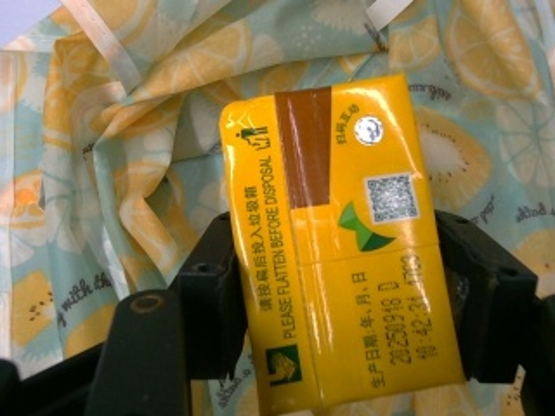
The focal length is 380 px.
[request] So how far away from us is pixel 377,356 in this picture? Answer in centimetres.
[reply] Depth: 7.2 cm.
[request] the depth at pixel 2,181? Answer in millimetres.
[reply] Close to 184 mm.
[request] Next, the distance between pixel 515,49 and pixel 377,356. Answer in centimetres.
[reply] About 12.9 cm apart.
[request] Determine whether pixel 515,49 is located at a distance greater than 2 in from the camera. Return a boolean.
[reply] True
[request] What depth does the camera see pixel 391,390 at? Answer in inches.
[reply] 2.8 in, roughly.
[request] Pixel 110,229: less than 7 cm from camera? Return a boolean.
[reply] False
